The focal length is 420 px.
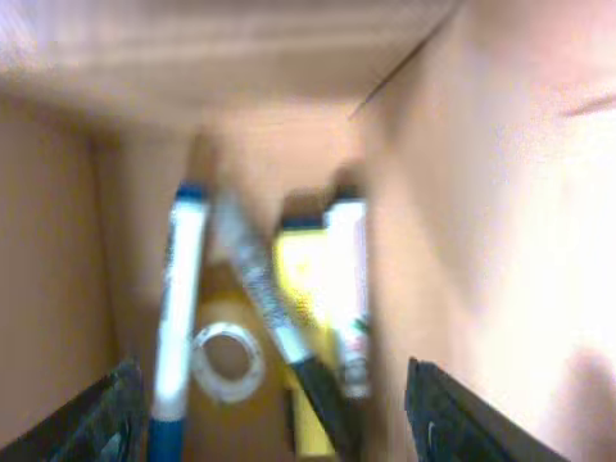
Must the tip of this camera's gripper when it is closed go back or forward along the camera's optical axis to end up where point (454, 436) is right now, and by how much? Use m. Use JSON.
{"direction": "back", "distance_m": 0.021}

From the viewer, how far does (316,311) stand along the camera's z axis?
0.216 meters

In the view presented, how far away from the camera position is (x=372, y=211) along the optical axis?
214 mm

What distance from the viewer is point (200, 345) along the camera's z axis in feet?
0.689

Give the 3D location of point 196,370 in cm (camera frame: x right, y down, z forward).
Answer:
(-5.7, 7.2, 21.1)

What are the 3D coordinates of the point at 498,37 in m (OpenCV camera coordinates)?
(0.099, -0.101, 0.223)

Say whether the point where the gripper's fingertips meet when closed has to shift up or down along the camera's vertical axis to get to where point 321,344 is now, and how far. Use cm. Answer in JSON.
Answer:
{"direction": "down", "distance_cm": 2.4}

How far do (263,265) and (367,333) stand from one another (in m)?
0.065

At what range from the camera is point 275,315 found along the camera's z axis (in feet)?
0.689

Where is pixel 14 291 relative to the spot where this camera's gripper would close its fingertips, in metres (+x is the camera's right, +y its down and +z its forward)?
(-0.090, -0.014, 0.035)

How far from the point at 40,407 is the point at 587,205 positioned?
0.891 ft

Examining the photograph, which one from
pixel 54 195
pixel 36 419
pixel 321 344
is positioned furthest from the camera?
pixel 321 344

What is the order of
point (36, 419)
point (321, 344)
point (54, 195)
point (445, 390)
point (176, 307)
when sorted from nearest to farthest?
point (445, 390), point (36, 419), point (54, 195), point (176, 307), point (321, 344)

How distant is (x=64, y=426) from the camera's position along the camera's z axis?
6.1 cm

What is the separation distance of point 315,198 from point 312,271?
0.123 feet

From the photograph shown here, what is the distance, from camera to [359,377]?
8.61 inches

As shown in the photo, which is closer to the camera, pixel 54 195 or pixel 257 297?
pixel 54 195

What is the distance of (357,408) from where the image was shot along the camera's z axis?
0.718 feet

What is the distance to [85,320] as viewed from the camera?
0.175 metres

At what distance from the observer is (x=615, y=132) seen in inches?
9.20

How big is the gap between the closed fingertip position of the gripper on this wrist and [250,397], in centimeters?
13.3

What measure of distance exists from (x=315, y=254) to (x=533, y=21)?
169 millimetres

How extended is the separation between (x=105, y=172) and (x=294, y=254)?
0.103 m

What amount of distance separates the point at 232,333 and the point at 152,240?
63mm

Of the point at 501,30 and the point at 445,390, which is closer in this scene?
the point at 445,390

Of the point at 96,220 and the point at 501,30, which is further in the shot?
the point at 501,30

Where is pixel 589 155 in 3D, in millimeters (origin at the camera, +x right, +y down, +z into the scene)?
(151, -40, 233)
